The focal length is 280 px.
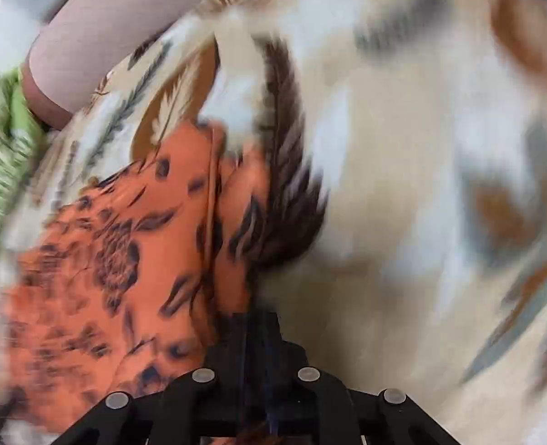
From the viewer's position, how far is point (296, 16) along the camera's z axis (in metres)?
0.254

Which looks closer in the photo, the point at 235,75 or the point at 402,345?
the point at 402,345

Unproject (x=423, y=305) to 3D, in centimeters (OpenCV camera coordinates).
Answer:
(8.1, 4.2, 12.9)

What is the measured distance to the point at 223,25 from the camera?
1.009ft

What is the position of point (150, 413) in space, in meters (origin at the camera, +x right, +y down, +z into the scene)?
(-0.032, 0.050, 0.056)

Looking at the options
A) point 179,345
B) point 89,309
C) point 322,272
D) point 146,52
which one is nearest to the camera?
point 179,345

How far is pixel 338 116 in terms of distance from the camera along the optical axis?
0.190 m

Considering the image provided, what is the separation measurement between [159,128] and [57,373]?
0.994 ft

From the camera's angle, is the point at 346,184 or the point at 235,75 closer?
the point at 346,184

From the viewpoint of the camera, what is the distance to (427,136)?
0.157 metres

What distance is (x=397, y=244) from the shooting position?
0.146 metres

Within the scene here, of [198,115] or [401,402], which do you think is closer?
[401,402]

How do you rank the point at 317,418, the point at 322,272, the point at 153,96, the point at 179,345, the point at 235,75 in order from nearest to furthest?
the point at 317,418, the point at 179,345, the point at 322,272, the point at 235,75, the point at 153,96

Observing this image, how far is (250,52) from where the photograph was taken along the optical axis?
0.261 meters

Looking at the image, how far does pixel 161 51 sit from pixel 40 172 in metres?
0.405

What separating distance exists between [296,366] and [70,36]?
2.312 feet

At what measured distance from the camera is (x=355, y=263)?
153 mm

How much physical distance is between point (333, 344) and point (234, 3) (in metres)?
0.446

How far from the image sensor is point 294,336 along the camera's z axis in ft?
0.499

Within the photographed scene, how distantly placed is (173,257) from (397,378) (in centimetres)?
14.0

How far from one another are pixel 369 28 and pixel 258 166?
7.17 inches

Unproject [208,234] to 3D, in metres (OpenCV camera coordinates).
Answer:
(-0.039, 0.007, 0.163)

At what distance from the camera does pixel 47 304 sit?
0.819 feet
